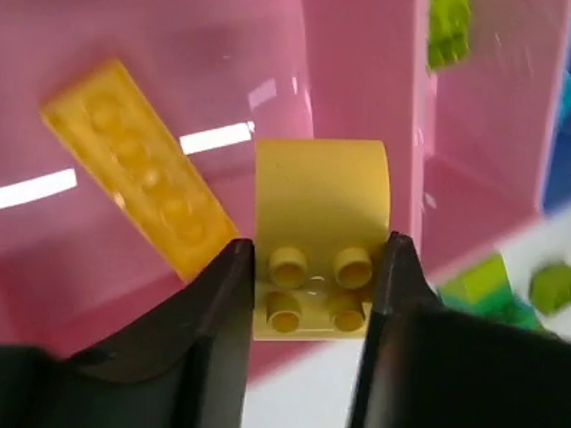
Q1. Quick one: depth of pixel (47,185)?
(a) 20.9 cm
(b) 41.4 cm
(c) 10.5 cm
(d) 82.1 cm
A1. a

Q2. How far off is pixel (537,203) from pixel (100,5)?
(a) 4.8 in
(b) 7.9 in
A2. b

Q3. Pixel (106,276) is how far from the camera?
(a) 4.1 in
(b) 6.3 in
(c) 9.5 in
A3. c

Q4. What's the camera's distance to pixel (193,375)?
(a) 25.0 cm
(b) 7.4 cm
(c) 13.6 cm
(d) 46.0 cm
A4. b

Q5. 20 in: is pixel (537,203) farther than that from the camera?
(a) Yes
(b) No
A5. b

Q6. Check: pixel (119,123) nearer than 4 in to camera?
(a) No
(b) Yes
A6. a

